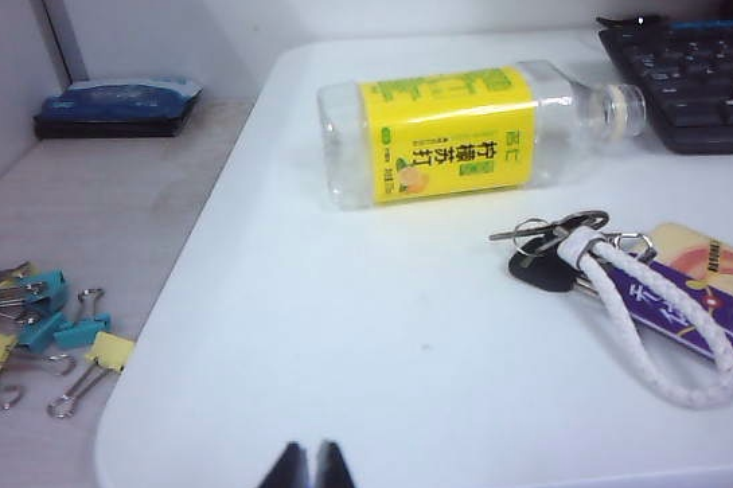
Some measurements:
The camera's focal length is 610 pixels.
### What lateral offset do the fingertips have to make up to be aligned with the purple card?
14.4 cm to the right

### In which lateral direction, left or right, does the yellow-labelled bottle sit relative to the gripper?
right

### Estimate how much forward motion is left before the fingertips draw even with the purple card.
12.7 cm

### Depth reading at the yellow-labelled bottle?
30.3 cm

